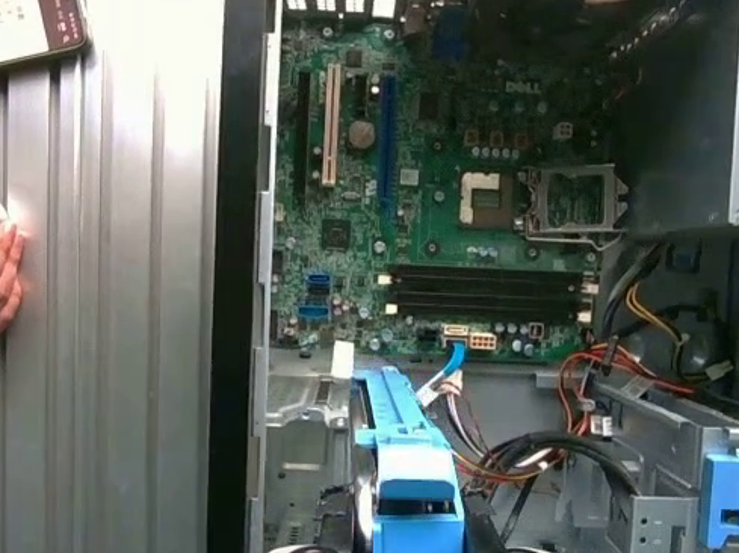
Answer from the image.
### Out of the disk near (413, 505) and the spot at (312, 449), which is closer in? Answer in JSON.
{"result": "disk near (413, 505)"}

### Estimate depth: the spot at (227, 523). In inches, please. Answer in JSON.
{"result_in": 11.2}

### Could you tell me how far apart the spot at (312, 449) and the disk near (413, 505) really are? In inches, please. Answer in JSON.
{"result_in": 13.1}

